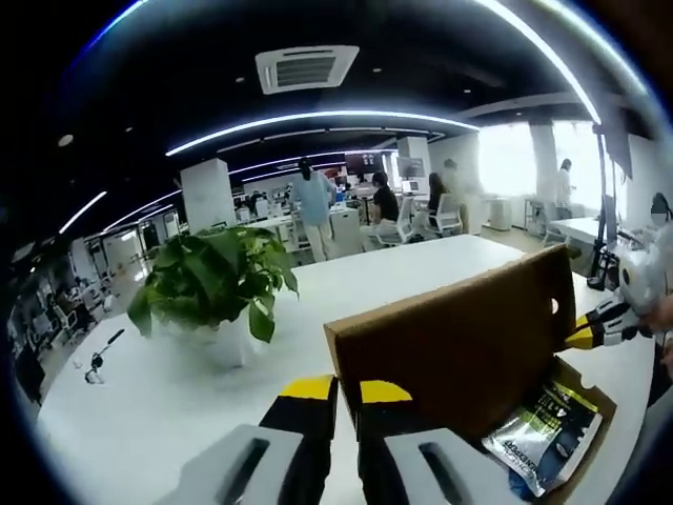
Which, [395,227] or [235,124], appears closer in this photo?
[395,227]

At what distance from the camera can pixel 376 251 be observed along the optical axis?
3.337 feet

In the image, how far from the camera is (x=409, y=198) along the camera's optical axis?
2.509 meters

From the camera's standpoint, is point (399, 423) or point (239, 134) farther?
point (239, 134)

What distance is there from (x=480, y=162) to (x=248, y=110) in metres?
5.017

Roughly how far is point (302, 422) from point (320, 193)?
2650mm

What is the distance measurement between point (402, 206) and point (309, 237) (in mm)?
1201

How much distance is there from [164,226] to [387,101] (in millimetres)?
5946

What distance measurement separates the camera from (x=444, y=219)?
8.943 ft

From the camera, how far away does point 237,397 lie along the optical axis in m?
0.332

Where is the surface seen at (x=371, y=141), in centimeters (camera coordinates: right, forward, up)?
(69.6, 542.4, 373.8)

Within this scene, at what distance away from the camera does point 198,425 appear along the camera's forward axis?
0.258 meters

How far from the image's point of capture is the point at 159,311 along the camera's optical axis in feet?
0.851

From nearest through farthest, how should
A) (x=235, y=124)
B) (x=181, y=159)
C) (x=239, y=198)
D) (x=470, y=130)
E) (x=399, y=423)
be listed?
(x=399, y=423), (x=235, y=124), (x=181, y=159), (x=470, y=130), (x=239, y=198)

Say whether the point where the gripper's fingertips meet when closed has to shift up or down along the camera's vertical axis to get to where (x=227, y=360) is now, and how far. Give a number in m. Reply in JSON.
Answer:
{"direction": "down", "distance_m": 0.134}

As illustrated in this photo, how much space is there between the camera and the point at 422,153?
5.125 meters

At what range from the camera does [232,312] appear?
35.5 cm

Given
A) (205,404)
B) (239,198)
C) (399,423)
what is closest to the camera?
(399,423)

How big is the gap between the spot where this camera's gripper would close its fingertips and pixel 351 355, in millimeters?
19

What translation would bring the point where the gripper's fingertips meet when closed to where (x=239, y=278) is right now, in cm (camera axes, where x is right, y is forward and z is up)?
(-18.3, 22.6, 4.3)

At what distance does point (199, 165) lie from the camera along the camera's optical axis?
3.941m

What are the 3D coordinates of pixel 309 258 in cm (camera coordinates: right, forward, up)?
(-52.2, 306.7, 22.1)

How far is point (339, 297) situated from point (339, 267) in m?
0.248

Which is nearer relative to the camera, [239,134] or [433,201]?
[433,201]

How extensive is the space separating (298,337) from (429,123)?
5587mm

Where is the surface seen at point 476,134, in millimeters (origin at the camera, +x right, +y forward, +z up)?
(3138, 3879, 3384)

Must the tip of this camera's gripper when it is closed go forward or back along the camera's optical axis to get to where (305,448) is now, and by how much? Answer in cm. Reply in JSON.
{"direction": "back", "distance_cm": 7.5}
